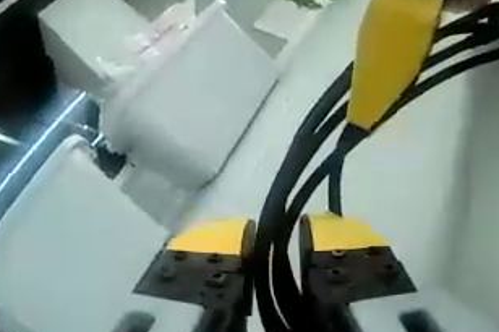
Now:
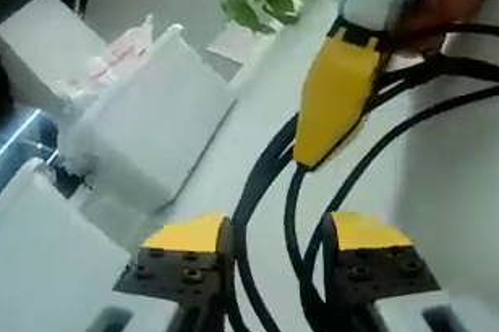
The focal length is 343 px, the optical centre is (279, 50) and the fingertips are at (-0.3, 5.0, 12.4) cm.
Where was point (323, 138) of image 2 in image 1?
[382, 92]
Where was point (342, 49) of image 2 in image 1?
out of view
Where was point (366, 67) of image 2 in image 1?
[429, 10]
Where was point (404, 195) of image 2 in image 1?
[462, 167]
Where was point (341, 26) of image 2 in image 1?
out of view
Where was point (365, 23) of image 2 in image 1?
out of view
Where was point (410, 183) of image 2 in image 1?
[470, 154]
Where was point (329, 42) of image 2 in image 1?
out of view
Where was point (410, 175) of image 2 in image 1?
[470, 145]
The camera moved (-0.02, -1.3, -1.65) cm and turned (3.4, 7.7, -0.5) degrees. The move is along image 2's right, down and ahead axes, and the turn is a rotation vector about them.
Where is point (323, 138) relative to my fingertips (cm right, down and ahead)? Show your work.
In image 1: (382, 92)
Lens distortion: small
Without the rotation = (382, 92) rotated by (-3.4, -7.7, 0.5) degrees = (334, 112)
Parallax in y = 112 − 138 = -26 px
Pixels from centre = 112 − 50 = 62 px
Depth = (focal length × move down − pixels from centre × move ahead) ÷ parallax = (343 × (-1.3) − 62 × (-1.65)) ÷ (-26) = (-445.9 − (-102.3)) ÷ (-26) = -343.6 ÷ (-26) = 13.2 cm
Right of the camera = (x − centre x) × depth ÷ focal length = (323 − 279) × 13.2 ÷ 343 = 1.7 cm
Down from the camera = (y − centre y) × depth ÷ focal length = (138 − 50) × 13.2 ÷ 343 = 3.4 cm
From the fingertips = (right, down, depth) − fingertips = (1.7, 3.4, 13.2) − (-0.3, 5.0, 12.4) = (2.0, -1.6, 0.8) cm
Is that point where the fingertips would close? maybe
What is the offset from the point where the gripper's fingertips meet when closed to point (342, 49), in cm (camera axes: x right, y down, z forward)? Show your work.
In image 1: out of view, so can't triangulate
Depth by eye ≈ 14.5 cm
Right of the camera = (x − centre x) × depth ÷ focal length = (342 − 279) × 14.5 ÷ 343 = 2.7 cm
Down from the camera = (y − centre y) × depth ÷ focal length = (49 − 50) × 14.5 ÷ 343 = 0.0 cm
From the fingertips = (right, down, depth) − fingertips = (2.7, 0.0, 14.5) − (-0.3, 5.0, 12.4) = (3.0, -5.0, 2.1) cm
Is that point where the fingertips would close? no
